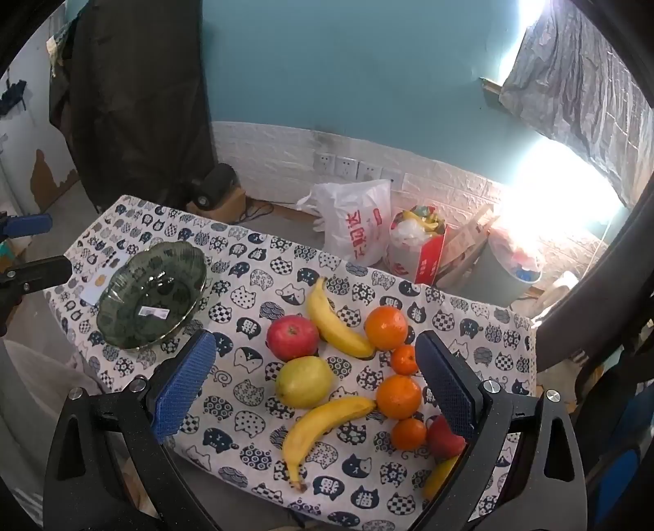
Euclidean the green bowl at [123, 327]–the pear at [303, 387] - 36.1cm
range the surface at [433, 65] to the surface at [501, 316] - 69.0cm
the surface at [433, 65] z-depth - 50.1cm
